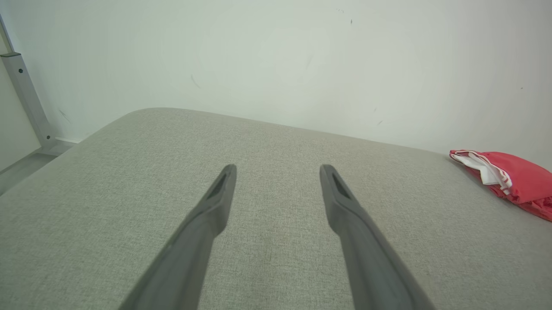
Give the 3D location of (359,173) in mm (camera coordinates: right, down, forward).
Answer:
(134, 38, 328)

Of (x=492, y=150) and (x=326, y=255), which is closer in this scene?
(x=326, y=255)

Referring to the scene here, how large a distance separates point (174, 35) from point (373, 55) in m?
0.52

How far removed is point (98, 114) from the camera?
637 mm

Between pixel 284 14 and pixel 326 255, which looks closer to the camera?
pixel 326 255

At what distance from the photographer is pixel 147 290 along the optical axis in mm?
50

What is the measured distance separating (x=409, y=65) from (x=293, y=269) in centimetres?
59.6

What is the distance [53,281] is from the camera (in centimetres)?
15.7

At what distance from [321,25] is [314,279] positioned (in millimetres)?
535

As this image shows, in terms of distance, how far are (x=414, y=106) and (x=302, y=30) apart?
1.278 feet

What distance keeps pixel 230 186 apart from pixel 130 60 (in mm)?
650

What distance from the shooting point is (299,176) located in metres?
0.30

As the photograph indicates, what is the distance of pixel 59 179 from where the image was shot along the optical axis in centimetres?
24.5

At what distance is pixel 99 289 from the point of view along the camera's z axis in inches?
6.28

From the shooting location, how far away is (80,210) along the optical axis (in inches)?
8.33

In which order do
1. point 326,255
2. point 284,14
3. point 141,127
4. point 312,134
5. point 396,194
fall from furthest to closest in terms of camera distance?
1. point 284,14
2. point 312,134
3. point 141,127
4. point 396,194
5. point 326,255

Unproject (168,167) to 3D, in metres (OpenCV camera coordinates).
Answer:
(-0.141, 0.024, 0.279)

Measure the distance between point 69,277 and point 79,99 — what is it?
672 millimetres

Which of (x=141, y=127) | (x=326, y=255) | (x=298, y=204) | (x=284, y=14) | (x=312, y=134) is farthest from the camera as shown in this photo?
(x=284, y=14)

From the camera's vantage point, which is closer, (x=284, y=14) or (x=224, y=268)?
(x=224, y=268)

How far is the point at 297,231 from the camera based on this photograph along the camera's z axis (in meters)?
0.22

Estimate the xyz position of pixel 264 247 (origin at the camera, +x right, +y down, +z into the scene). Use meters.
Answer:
(-0.010, 0.097, 0.205)

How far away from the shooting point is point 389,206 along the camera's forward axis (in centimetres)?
27.7
